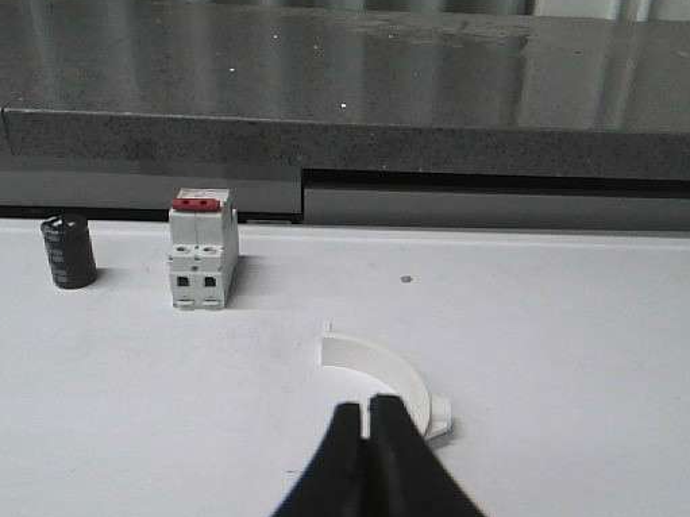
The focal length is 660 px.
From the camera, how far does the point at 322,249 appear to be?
21.60 inches

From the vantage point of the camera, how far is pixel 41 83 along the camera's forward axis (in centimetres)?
59.5

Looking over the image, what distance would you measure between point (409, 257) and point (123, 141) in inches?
9.66

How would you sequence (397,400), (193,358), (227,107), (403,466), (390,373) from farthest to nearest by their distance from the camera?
(227,107), (193,358), (390,373), (397,400), (403,466)

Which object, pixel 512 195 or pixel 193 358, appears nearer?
pixel 193 358

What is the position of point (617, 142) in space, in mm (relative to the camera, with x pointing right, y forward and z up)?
(219, 532, 93)

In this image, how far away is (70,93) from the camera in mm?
569

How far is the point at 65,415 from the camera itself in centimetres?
37.0

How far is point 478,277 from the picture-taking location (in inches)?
20.20

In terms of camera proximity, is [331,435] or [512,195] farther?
[512,195]

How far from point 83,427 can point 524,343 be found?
0.895 feet

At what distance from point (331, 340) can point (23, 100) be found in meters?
0.337

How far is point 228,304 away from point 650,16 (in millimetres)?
938

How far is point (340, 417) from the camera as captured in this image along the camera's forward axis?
0.102 metres

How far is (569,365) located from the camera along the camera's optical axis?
0.419 metres

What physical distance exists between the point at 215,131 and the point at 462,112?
206 mm

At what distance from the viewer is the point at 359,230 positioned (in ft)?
1.904

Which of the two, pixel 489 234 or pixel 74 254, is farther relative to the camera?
pixel 489 234

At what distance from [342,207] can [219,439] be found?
0.278 m

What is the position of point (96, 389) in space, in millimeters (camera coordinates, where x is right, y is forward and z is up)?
(-143, 389, -76)

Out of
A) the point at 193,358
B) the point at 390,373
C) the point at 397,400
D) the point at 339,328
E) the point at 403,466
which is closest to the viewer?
the point at 403,466

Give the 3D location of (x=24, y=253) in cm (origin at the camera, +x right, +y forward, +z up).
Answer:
(-24.9, 52.8, 0.4)

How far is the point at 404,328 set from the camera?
1.479 feet
